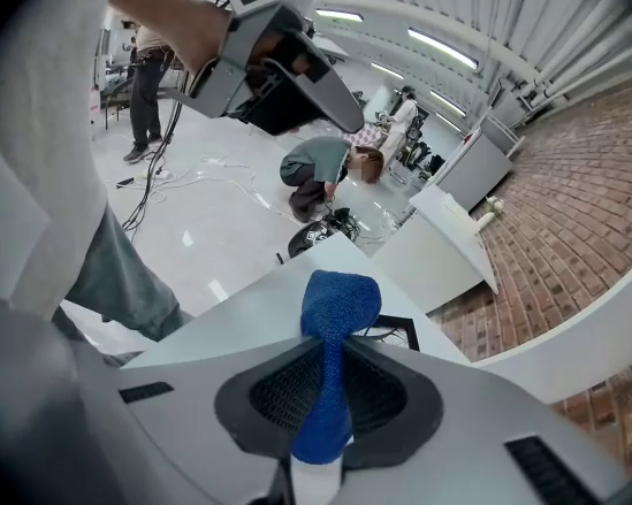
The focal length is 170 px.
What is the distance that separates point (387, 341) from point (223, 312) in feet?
0.606

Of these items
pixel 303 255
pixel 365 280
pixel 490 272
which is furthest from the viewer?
pixel 490 272

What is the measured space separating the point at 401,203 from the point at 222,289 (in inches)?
112.09

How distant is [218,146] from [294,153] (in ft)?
3.884

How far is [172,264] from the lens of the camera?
870 millimetres

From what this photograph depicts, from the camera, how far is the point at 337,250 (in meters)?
0.268

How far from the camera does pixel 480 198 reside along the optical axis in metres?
1.411

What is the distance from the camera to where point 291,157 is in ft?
4.014

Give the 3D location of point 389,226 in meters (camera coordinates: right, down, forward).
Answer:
(0.902, -0.329, 2.023)

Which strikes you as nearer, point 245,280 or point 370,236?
point 245,280

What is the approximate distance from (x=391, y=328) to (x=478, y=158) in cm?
222.6

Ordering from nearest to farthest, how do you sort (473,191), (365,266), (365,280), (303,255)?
(365,280), (303,255), (365,266), (473,191)

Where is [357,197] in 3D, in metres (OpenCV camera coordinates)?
(0.536, -0.729, 2.196)

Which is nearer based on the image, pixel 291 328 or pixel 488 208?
pixel 291 328

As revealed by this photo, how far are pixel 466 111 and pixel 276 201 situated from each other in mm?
4447

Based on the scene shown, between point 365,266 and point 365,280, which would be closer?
point 365,280

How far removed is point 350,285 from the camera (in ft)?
0.375

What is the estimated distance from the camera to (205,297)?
84.6cm

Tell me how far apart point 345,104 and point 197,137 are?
2517 millimetres

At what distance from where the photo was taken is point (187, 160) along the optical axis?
1.406 metres

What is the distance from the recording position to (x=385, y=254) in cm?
89.9

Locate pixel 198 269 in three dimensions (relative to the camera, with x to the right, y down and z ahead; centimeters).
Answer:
(-67.4, 9.7, 91.7)

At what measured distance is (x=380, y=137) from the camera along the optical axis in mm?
2161
